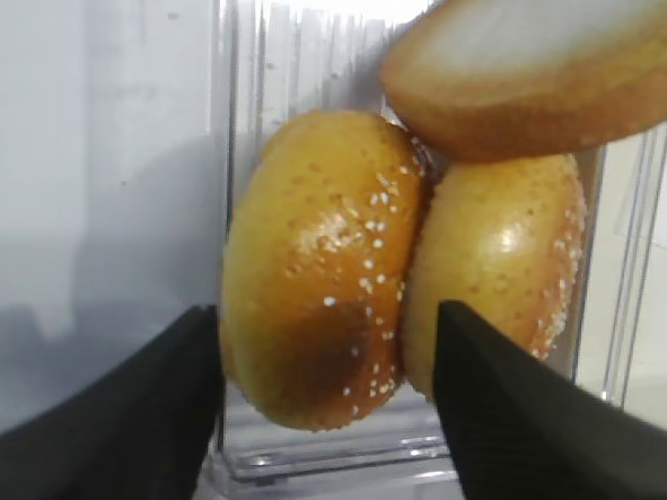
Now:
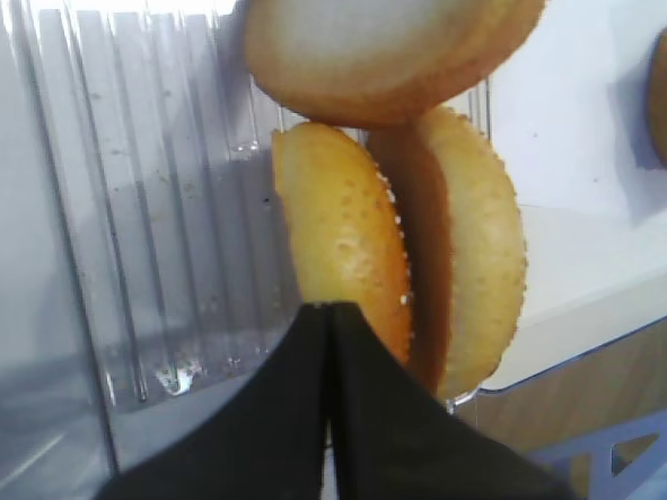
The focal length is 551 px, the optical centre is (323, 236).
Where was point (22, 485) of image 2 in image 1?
hidden
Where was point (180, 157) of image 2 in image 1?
hidden
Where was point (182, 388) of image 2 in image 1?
hidden
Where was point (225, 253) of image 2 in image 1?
hidden
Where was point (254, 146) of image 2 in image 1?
hidden
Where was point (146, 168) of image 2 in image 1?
hidden
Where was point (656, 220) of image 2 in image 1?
out of view
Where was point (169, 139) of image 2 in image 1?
hidden
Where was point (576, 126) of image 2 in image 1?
out of view
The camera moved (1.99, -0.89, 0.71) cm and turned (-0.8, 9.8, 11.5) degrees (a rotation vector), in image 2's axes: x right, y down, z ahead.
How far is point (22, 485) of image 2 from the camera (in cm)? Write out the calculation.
Same point in image 1: hidden, so can't triangulate
Estimated depth ≈ 17.7 cm
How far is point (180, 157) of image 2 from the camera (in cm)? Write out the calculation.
Same point in image 1: hidden, so can't triangulate
Estimated depth ≈ 18.7 cm
